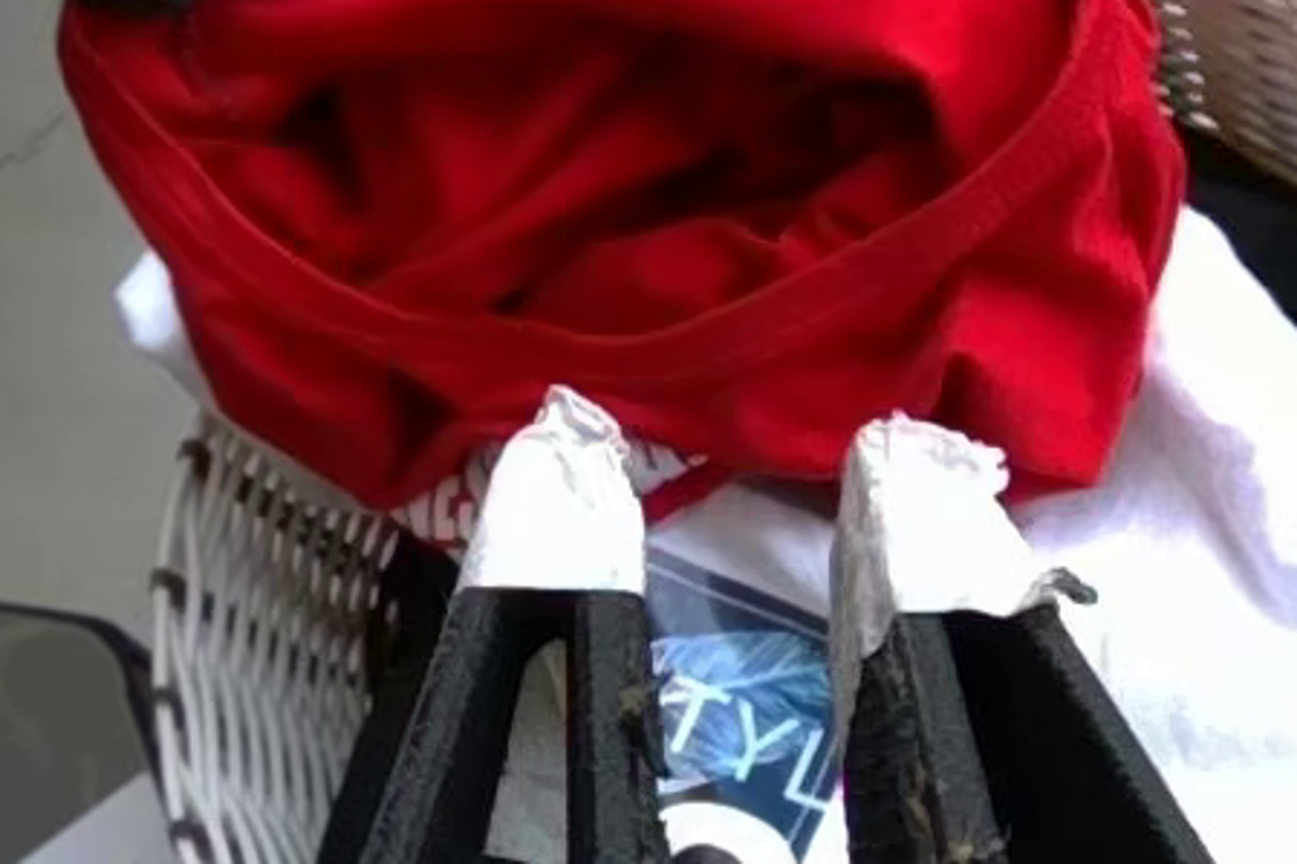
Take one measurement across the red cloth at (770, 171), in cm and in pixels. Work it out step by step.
Real size ≈ 22.0 cm
Edge pixels: (198, 349), (1150, 54)
Apparent size = √((1150 − 198)² + (349 − 54)²) = 997 px
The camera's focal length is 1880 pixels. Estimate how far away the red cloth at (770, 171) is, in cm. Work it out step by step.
Distance = focal length × real size ÷ apparent size = 1880 × 22.0 ÷ 997 = 41.5 cm
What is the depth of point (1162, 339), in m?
0.40
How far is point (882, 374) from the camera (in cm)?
39.1
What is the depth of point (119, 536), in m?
1.03
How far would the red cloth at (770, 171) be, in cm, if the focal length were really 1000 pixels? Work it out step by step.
Distance = focal length × real size ÷ apparent size = 1000 × 22.0 ÷ 997 = 22.1 cm
